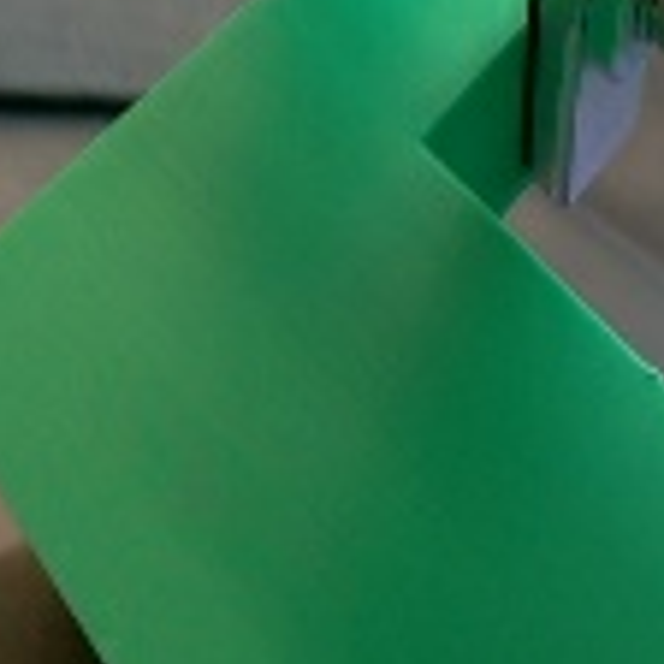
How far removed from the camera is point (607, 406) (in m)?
0.097

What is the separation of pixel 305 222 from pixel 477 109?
1.09 inches

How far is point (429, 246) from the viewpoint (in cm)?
10.6

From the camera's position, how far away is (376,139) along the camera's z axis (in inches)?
4.44

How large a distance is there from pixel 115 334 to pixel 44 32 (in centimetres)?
24.5

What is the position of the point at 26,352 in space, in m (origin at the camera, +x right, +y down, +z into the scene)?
(-0.033, 0.002, 0.106)

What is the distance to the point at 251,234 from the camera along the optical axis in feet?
0.357

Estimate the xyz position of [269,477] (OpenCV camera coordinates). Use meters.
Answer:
(-0.006, 0.011, 0.097)

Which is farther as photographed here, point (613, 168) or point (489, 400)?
point (613, 168)

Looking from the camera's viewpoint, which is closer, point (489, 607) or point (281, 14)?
point (489, 607)

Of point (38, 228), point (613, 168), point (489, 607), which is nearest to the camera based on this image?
point (489, 607)

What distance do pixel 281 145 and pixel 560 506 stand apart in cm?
4.7

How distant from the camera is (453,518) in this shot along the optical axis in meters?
0.094

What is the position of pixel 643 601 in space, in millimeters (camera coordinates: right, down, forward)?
(30, 20, 88)

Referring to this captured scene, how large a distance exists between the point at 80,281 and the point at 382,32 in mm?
44

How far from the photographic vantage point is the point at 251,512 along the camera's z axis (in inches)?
3.78

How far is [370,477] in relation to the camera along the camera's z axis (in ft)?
0.316

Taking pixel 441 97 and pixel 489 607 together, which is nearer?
pixel 489 607

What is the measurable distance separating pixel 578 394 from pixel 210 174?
48 millimetres

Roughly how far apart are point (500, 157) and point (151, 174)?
50mm

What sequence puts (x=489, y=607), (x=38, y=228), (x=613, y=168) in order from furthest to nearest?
(x=613, y=168) → (x=38, y=228) → (x=489, y=607)

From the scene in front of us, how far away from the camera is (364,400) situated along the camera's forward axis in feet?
0.327

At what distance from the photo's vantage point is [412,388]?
100 millimetres
